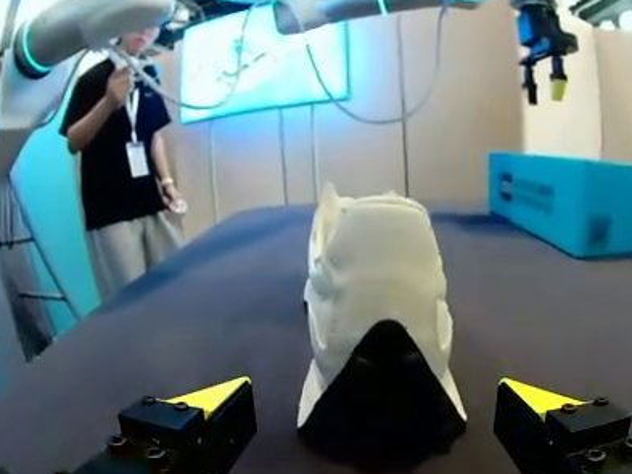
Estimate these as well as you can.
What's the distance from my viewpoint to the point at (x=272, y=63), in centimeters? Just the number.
166.4
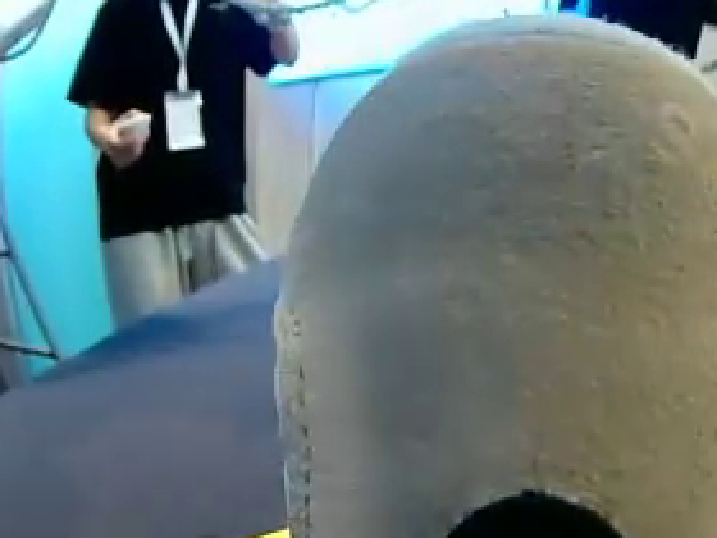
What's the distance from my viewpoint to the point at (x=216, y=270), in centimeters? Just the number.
121.4
